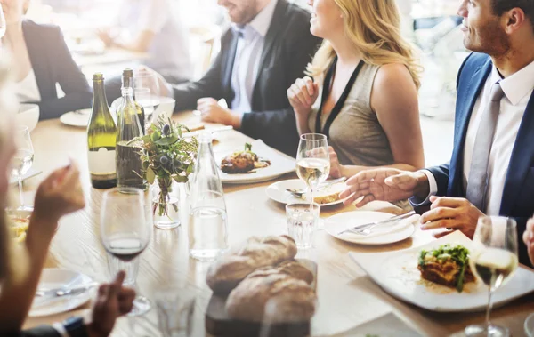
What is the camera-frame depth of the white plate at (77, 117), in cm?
240.6
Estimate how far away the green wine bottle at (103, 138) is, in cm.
163.7
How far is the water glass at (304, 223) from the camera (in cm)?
123.3
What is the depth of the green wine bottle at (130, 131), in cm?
156.1
